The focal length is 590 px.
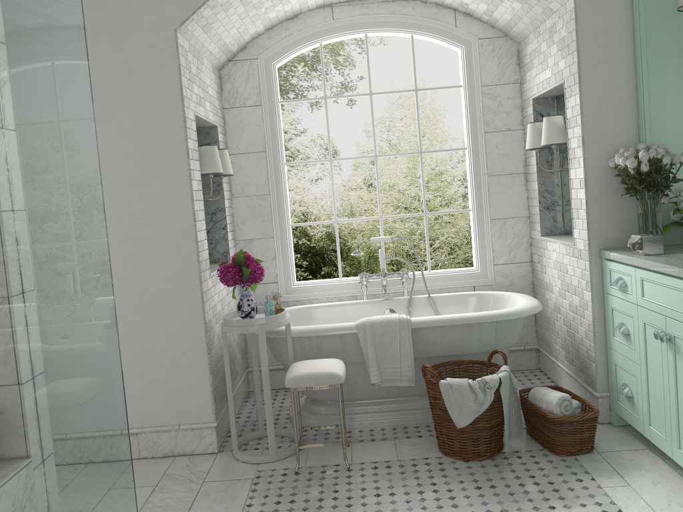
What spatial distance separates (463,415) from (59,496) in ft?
7.03

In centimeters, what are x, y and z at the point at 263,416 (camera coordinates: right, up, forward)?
(-59, -141, 449)

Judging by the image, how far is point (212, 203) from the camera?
472cm

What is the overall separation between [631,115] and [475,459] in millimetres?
2329

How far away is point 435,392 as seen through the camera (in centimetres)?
379

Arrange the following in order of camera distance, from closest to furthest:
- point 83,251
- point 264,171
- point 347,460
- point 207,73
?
point 83,251
point 347,460
point 207,73
point 264,171

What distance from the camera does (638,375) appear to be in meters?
3.39

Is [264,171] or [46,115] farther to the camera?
[264,171]

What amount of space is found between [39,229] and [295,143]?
26.7ft

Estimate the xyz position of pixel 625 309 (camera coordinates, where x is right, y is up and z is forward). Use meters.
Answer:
(1.68, -0.46, 3.49)

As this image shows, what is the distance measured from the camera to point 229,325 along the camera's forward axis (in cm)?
371

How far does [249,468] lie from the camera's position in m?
3.64

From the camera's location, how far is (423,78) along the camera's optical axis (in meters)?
9.93

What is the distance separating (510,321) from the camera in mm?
4035

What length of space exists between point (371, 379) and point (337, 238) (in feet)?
5.04

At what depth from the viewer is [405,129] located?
999cm

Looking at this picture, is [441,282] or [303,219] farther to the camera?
[303,219]

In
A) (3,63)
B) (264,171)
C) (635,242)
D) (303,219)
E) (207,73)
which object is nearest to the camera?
(3,63)

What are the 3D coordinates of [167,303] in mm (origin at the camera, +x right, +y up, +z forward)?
(-1132, -471, 3836)

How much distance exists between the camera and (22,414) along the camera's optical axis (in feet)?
6.08

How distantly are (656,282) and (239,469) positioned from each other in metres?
2.63

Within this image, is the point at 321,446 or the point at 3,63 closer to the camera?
the point at 3,63

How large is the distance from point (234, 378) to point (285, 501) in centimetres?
148
